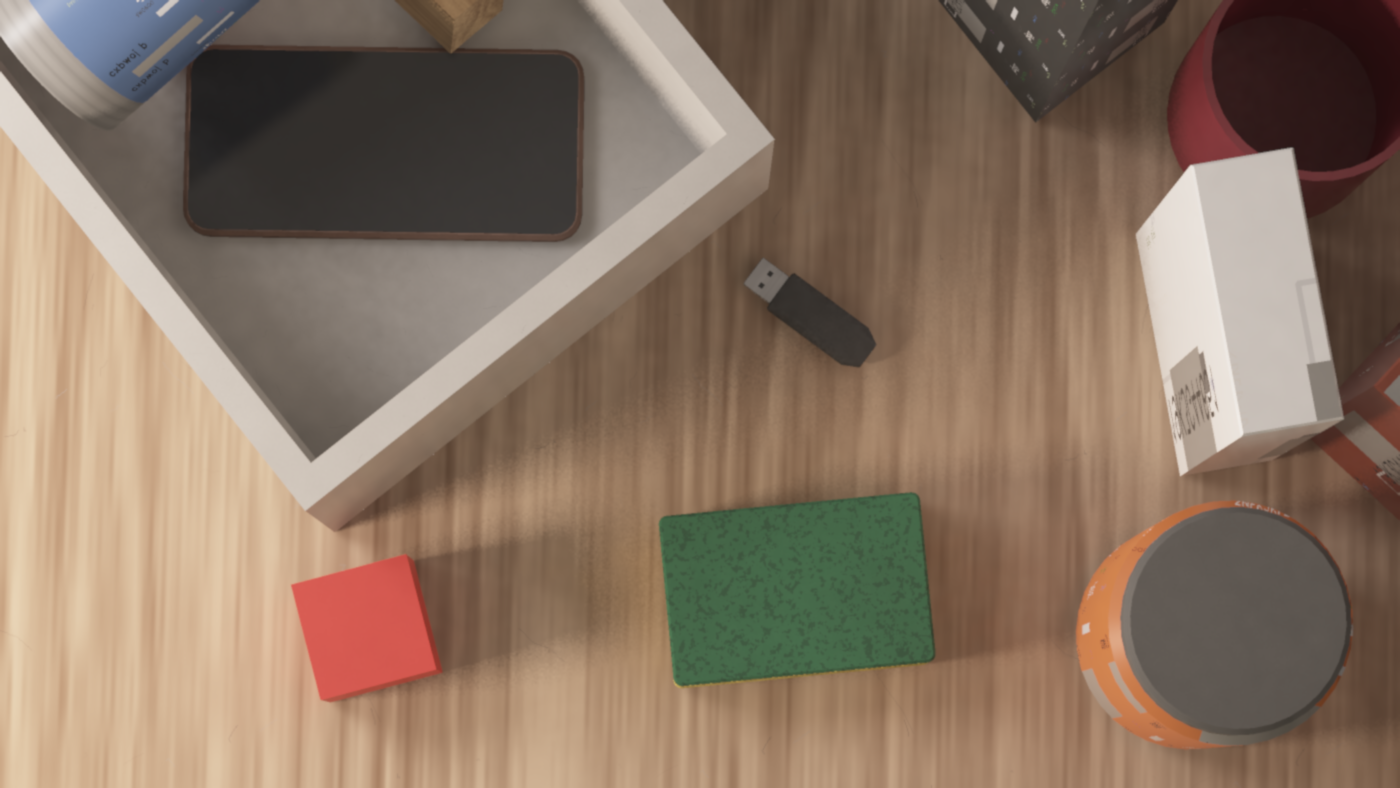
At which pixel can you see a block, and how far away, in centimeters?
(366,628), 152.1 centimeters

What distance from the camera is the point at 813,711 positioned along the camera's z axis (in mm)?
1560

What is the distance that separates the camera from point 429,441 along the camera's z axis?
1.524m

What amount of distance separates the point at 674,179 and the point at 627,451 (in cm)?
14.6

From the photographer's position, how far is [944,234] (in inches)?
62.05

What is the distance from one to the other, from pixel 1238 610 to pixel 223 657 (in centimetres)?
37.6

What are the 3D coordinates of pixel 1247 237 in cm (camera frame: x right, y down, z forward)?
(17.6, -5.0, 139.9)

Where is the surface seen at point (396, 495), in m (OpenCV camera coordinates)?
(-0.109, 0.037, 1.567)

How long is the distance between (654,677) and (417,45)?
0.245 m

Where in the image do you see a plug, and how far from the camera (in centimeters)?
(812, 314), 156.4 centimeters

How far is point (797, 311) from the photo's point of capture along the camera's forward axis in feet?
5.130

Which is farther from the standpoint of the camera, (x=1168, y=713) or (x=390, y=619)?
(x=390, y=619)

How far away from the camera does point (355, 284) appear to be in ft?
5.154

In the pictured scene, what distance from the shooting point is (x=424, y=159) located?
1.567 metres

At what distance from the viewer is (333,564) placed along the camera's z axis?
156.5 centimetres

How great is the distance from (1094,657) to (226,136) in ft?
1.194

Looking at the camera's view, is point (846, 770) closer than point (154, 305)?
No

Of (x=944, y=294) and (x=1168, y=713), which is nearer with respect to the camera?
(x=1168, y=713)

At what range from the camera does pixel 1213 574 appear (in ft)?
4.653
